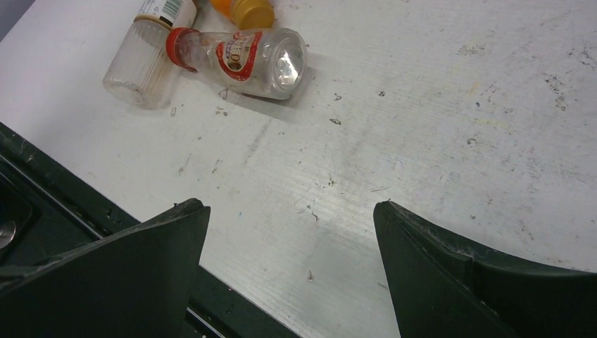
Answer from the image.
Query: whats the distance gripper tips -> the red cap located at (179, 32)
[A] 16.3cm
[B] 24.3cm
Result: B
